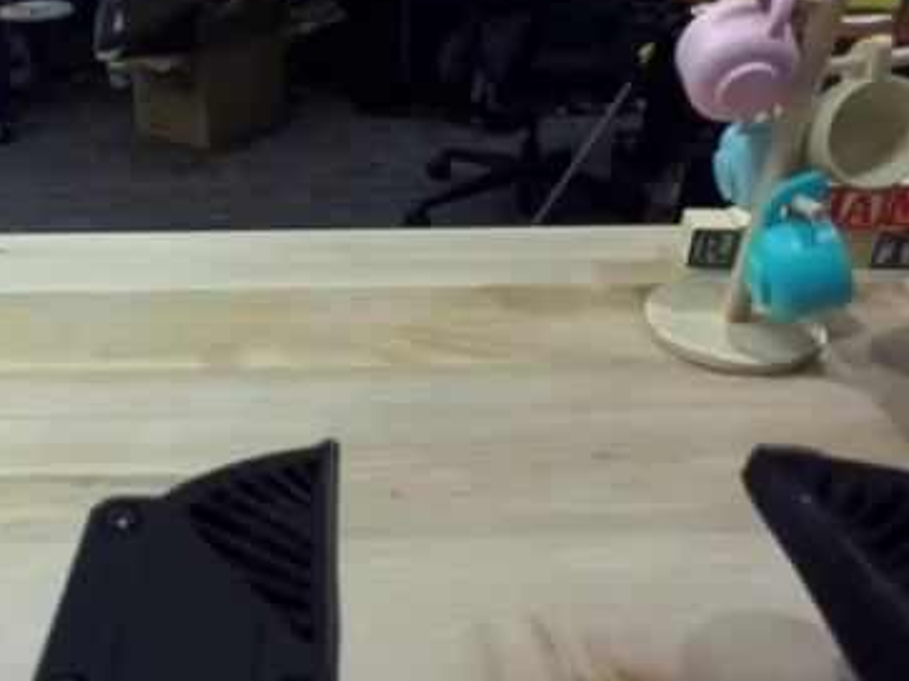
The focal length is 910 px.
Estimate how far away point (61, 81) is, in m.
3.824
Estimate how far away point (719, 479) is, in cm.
41.4
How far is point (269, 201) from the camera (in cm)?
287.3
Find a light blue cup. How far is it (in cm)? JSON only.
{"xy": [797, 261], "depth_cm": 47.6}
